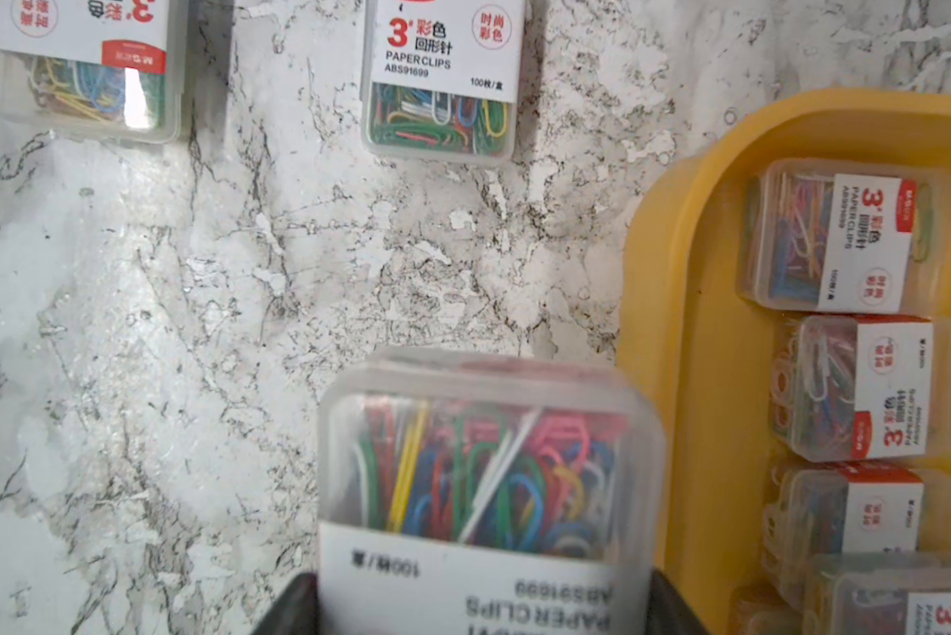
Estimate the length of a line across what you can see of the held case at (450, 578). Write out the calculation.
Real span ≈ 4.8 cm
Endpoints: (320, 577), (647, 580)
Span in the image = √((647 - 320)² + (580 - 577)²) = 327 px
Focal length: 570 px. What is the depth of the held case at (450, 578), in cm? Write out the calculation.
Distance = focal length × real span / span in the image = 570 × 4.8 / 327 = 8.4 cm
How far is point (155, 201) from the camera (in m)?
0.200
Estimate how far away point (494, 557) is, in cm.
8.2
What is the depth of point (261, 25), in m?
0.201
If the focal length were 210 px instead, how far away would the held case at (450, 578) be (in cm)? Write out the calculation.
Distance = focal length × real span / span in the image = 210 × 4.8 / 327 = 3.1 cm
